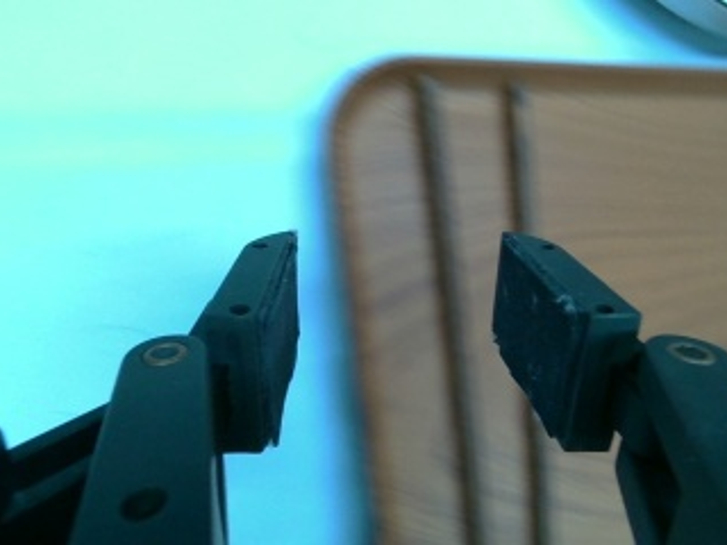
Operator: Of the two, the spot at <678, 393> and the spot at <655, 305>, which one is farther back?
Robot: The spot at <655, 305>
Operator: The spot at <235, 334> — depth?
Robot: ~7.6 centimetres
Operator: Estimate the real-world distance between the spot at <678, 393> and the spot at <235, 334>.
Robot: ~6.2 centimetres
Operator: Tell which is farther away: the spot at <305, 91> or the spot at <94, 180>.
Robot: The spot at <305, 91>
